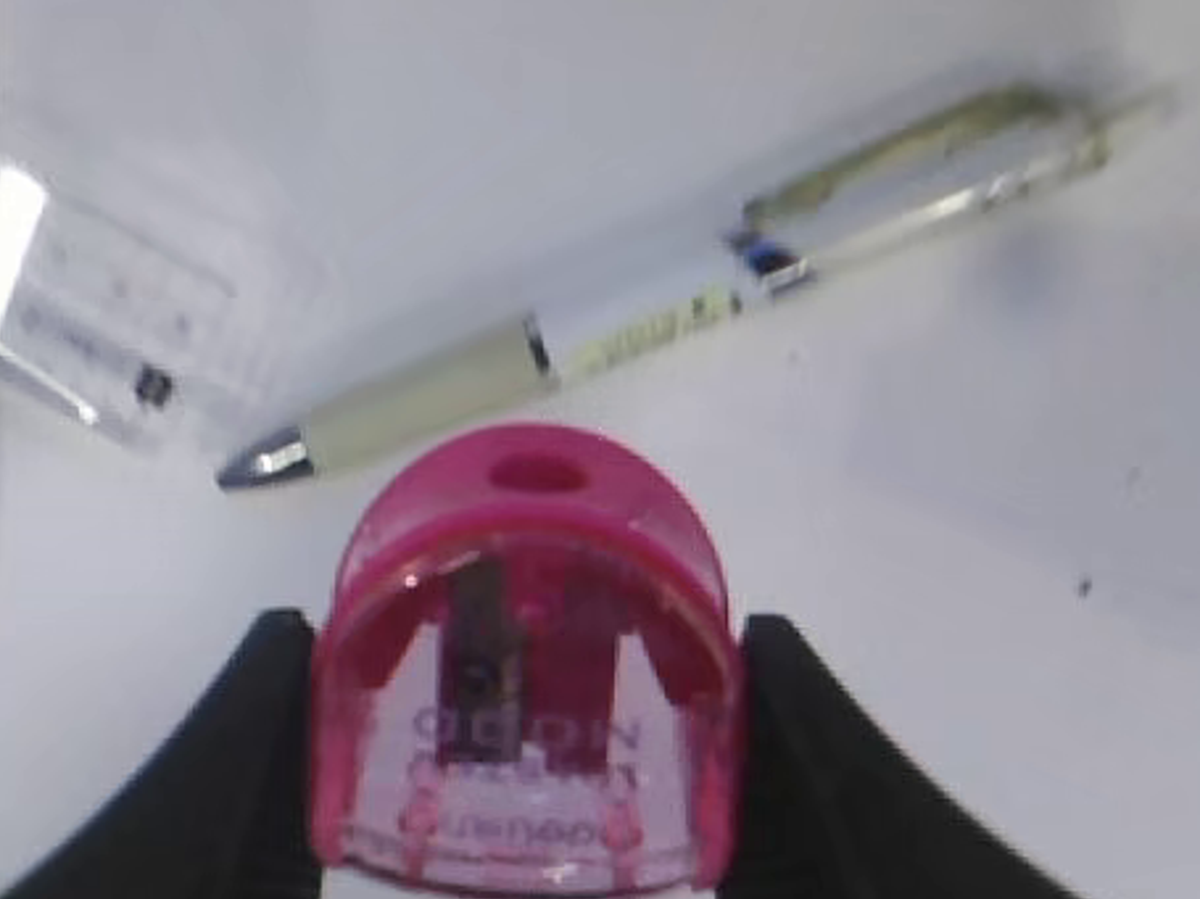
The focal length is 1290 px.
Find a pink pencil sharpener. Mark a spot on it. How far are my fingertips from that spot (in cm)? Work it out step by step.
Where the fingertips would meet: pixel (514, 645), depth ≈ 12.1 cm
Pink pencil sharpener: pixel (531, 689), depth ≈ 10.3 cm
Ahead = object depth − fingertip depth = 10.3 − 12.1 = -1.8 cm
Right of the fingertips ≈ 0.1 cm
Down from the fingertips ≈ 0.0 cm
Total distance = √(ahead² + right² + down²) = √((-1.8)² + 0.1² + 0.0²) = 1.8 cm
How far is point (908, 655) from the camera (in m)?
0.210
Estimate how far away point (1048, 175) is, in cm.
18.2
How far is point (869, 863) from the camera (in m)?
0.078
